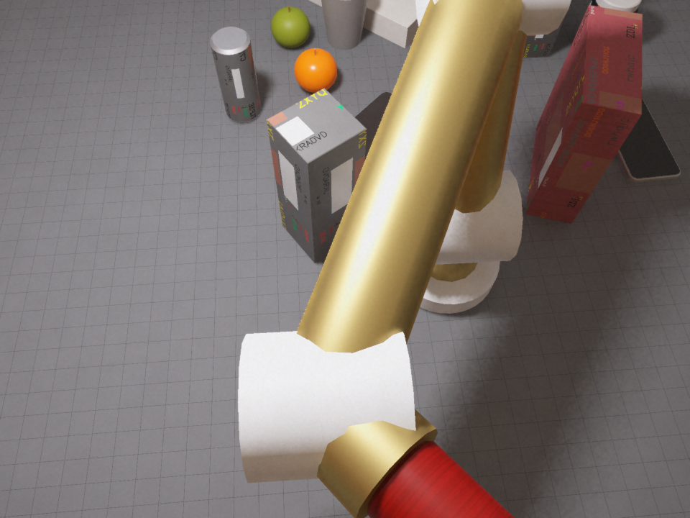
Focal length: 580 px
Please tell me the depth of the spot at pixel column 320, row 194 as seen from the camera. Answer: 632 millimeters.
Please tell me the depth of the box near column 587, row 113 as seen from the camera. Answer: 619 millimeters.
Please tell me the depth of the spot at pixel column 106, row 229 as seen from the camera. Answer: 772 millimeters.
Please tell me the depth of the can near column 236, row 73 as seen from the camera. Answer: 782 millimeters.
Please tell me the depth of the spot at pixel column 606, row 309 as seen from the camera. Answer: 722 millimeters.
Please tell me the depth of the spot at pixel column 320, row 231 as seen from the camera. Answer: 694 millimeters.
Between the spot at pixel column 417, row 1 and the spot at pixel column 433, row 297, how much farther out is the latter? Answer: 155 millimeters.
